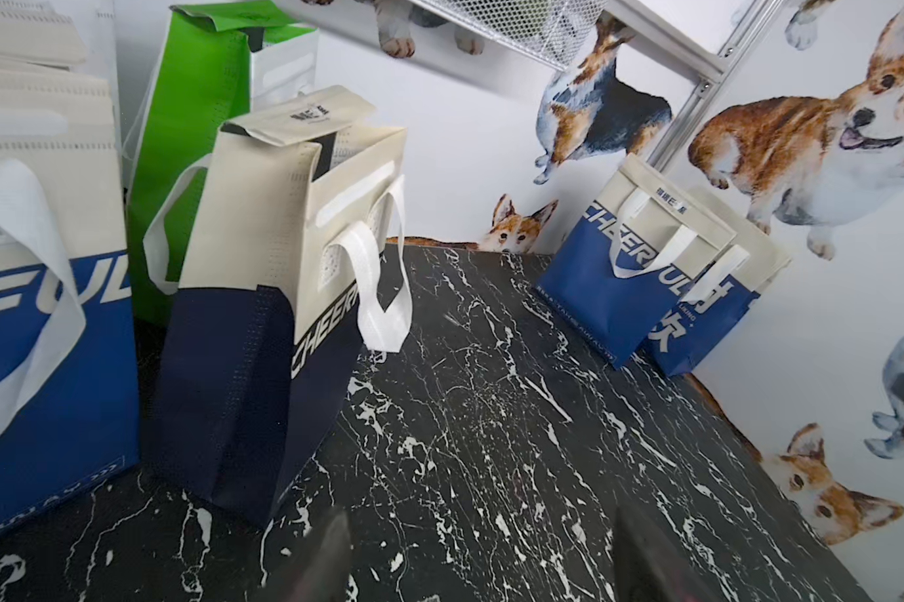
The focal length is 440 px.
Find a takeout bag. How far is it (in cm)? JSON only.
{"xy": [278, 277], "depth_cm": 24.3}
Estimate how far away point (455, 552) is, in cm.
38.4
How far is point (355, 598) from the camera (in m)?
0.326
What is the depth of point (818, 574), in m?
0.591
